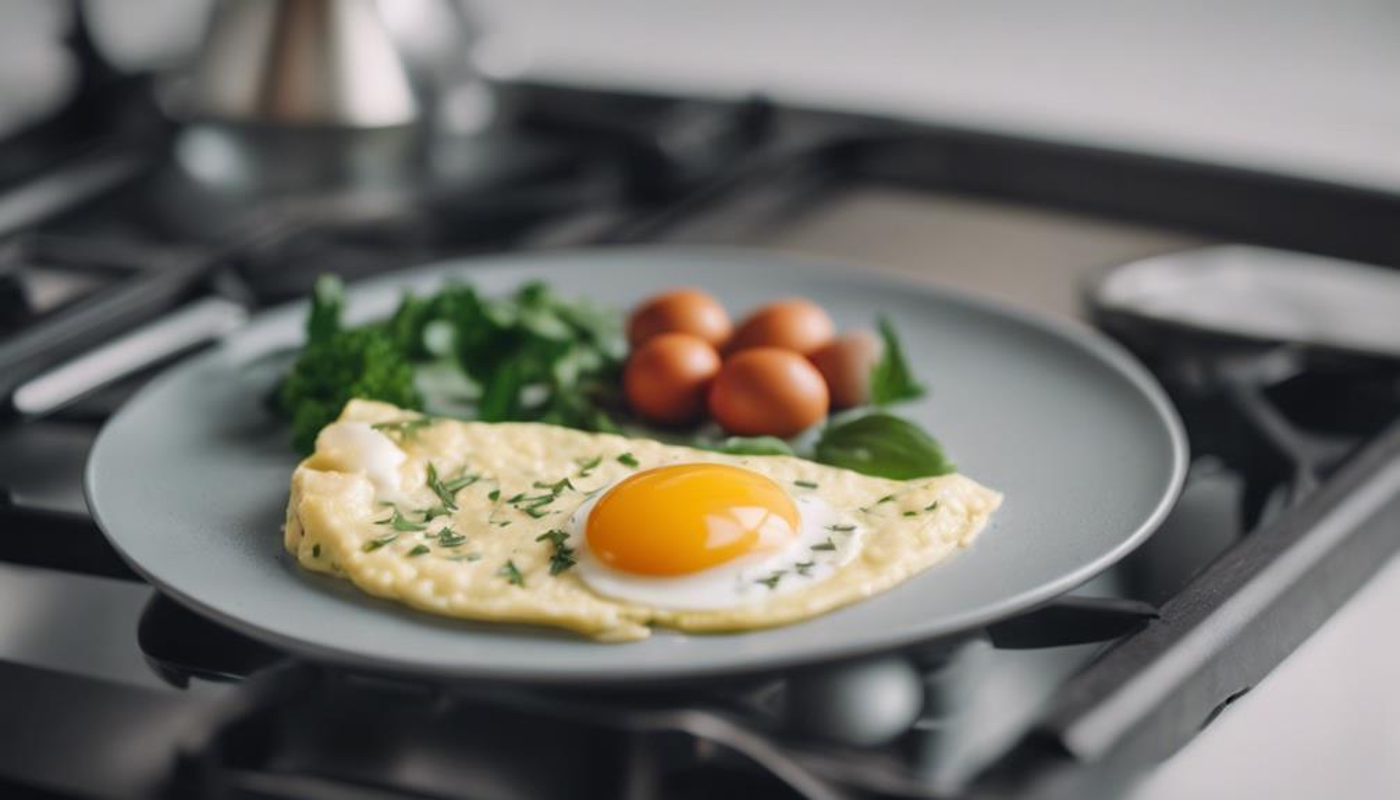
Which of these two is the bigger thing: the green leafy garnish at (469, 342), the omelette at (610, 523)?
the omelette

How long is the egg white at (728, 573) in actual size?
about 61 mm

Is the gray ceramic plate at (977, 409) or is the omelette at (610, 523) the farther one from the camera?
the gray ceramic plate

How long is the red cherry tomato cluster at (743, 365) in actual size?
about 62 mm

